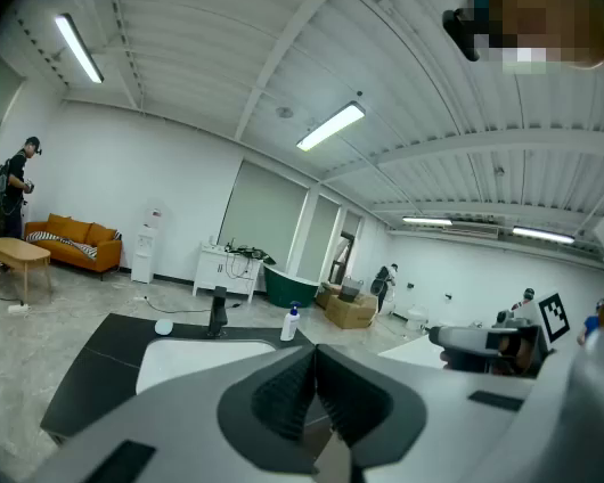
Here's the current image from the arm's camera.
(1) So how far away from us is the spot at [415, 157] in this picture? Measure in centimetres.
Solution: 192.9 centimetres
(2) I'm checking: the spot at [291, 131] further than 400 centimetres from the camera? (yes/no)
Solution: No
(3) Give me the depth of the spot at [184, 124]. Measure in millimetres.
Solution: 2518 millimetres
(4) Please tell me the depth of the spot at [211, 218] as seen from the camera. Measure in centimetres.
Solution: 298.1 centimetres
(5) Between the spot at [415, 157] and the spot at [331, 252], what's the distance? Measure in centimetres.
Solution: 295.3 centimetres
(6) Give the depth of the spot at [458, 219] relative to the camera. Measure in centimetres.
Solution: 315.1 centimetres
